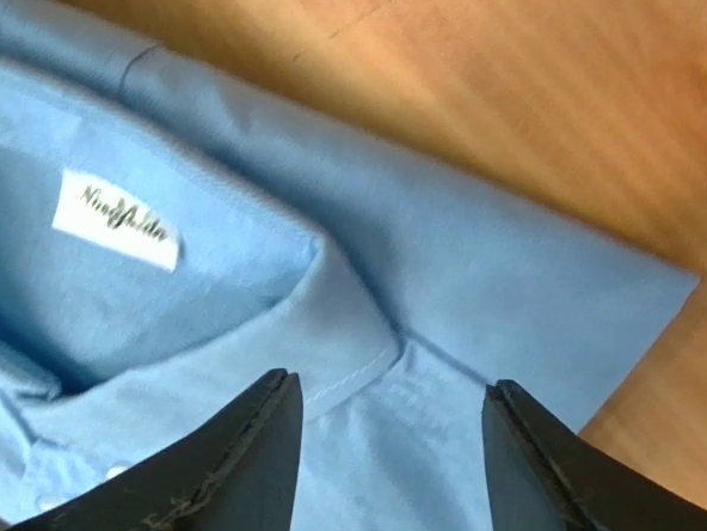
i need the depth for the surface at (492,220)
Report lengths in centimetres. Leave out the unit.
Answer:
15.9
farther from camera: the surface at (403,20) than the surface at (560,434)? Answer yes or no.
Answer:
yes
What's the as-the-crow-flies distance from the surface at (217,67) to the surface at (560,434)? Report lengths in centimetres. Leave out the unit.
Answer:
12.4
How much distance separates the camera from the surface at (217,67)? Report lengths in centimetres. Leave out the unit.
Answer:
18.8
